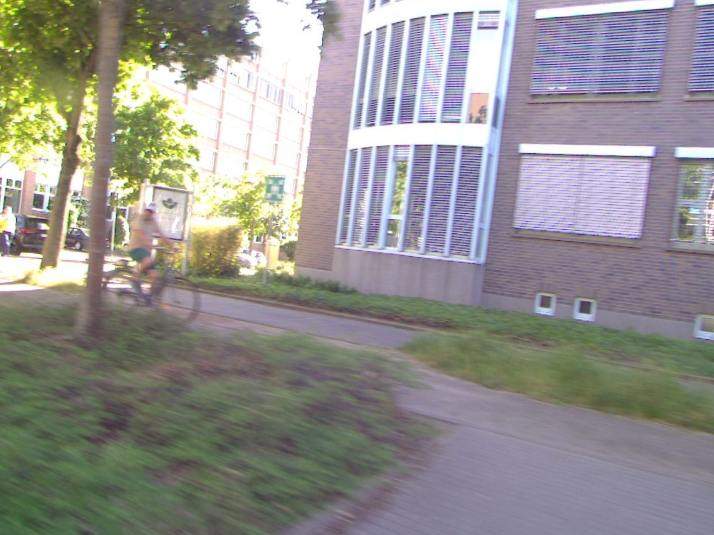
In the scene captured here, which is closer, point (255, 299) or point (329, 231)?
point (255, 299)

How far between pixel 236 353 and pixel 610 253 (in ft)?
43.0

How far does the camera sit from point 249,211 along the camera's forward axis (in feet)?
114

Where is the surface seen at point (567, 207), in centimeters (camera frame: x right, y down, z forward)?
(550, -151, 1620)

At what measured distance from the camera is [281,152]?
78.6m

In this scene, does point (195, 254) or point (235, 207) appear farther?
point (235, 207)

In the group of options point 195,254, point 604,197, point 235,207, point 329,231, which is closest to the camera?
point 604,197

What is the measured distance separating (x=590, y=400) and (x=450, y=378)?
1.57 meters

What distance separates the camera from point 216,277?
16.7 m

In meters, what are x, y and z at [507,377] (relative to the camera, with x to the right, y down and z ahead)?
(1.82, 1.28, 7.48)

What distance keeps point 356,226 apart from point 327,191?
5.83ft

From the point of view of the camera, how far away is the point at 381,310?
12.4 metres

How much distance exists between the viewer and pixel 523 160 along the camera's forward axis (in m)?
16.8

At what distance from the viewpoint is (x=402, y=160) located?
17595 mm

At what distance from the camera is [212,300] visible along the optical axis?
13.0 metres

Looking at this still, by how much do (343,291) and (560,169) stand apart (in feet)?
21.6

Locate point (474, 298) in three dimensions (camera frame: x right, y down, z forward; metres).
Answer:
(3.16, 0.82, 16.65)

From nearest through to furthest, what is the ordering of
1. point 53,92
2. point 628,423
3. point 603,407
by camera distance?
point 628,423 → point 603,407 → point 53,92

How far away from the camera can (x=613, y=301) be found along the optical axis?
1572cm

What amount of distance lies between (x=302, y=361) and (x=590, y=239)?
1337 centimetres

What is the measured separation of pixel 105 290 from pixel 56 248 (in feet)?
26.0

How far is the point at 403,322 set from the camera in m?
12.1

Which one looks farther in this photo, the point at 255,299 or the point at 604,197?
the point at 604,197
